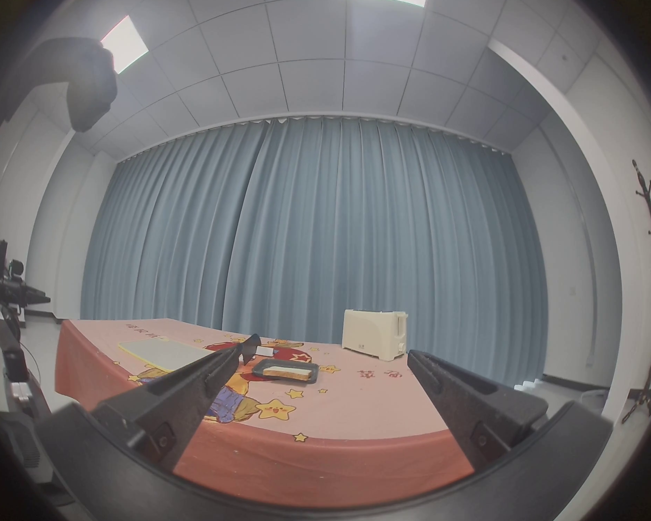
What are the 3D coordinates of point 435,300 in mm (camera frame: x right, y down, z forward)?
(827, 295, 1212)

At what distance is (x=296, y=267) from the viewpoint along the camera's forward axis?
1.307m

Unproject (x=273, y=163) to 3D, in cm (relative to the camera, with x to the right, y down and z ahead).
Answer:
(-48.6, -90.8, 153.4)

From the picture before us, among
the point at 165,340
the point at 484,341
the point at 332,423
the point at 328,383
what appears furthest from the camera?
the point at 484,341

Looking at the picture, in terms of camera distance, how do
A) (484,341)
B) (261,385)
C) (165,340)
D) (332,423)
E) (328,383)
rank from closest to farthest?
(332,423) → (261,385) → (328,383) → (165,340) → (484,341)

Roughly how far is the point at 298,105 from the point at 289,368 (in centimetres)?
226.4

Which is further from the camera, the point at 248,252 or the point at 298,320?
the point at 248,252

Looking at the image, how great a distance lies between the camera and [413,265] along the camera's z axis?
128.0cm

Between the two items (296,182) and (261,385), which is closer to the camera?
(261,385)

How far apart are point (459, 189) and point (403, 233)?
817 millimetres

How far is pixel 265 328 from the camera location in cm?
124.5

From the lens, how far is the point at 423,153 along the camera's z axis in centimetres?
151.3

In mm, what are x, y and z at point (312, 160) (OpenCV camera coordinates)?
(-114, -918, 1529)

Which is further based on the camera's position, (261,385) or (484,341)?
(484,341)

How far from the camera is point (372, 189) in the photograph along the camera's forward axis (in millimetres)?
1429

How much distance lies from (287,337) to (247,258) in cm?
67.7

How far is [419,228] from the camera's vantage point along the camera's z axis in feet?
4.414

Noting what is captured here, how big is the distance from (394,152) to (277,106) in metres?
1.348

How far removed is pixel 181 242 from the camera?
1.388 metres

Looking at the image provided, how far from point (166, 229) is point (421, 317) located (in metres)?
2.389

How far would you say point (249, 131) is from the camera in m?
1.668

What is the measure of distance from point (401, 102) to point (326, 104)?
77.0 centimetres

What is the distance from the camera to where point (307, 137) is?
1.604m
